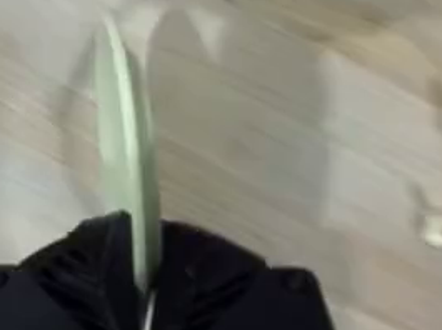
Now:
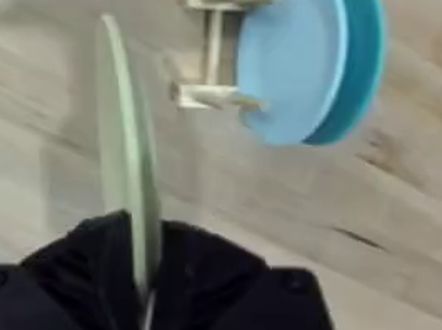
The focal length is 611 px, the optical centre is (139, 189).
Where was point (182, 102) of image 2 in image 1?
[430, 237]
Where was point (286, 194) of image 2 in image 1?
out of view
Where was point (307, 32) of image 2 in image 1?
out of view
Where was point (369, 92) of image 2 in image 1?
out of view
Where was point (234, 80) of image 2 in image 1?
out of view
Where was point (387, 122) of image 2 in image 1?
out of view
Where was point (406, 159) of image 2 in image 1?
out of view
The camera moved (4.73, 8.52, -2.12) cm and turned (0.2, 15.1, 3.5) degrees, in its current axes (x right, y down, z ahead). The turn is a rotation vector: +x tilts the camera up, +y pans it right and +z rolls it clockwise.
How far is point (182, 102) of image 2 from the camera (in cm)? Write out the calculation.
Same point in image 1: (430, 237)
Lens distortion: small
Corrected for the turn = (430, 237) rotated by (-0.2, -15.1, -3.5) degrees = (253, 223)
Parallax in y = 223 - 102 = 121 px
Pixels from centre = 223 - 189 = 34 px
Depth = (focal length * move down - pixels from centre * move ahead) / parallax = (611 * 8.52 - 34 * (-2.12)) / 121 = (5205.72 - (-72.08)) / 121 = 5277.8 / 121 = 43.6 cm
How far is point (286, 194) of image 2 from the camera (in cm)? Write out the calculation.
Same point in image 1: out of view, so can't triangulate
Depth by eye: about 48.1 cm
